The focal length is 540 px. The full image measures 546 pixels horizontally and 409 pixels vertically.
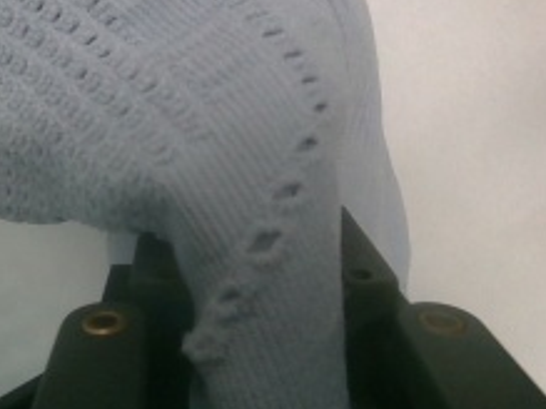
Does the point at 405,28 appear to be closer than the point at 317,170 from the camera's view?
No

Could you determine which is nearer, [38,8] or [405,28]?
[38,8]

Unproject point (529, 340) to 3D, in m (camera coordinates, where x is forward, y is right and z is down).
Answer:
(0.295, 0.127, 0.069)

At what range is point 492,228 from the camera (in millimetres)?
293

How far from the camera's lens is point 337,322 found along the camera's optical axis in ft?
0.265

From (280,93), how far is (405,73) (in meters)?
0.218

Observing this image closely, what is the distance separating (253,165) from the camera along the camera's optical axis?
0.078 metres

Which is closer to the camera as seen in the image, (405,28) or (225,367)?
(225,367)

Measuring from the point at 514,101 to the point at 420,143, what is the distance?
2.44 inches

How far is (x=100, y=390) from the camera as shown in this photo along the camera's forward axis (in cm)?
5.8

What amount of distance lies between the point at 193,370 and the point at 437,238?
223 millimetres

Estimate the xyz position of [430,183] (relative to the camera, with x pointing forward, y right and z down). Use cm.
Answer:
(28.2, 7.6, -1.0)

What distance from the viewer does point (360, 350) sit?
8.2 centimetres

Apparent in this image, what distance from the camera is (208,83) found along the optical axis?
0.256ft

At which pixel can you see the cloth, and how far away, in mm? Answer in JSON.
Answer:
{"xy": [183, 130], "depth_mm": 76}

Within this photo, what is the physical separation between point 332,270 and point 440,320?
1.6cm

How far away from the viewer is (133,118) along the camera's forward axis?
0.076 metres

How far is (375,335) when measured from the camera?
81mm
